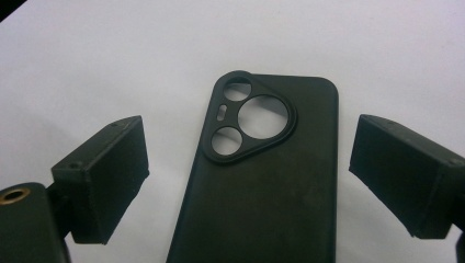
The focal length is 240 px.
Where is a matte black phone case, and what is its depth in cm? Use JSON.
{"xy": [257, 216], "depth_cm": 11.5}
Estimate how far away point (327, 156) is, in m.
0.122
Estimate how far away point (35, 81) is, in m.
0.205
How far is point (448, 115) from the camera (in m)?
0.131
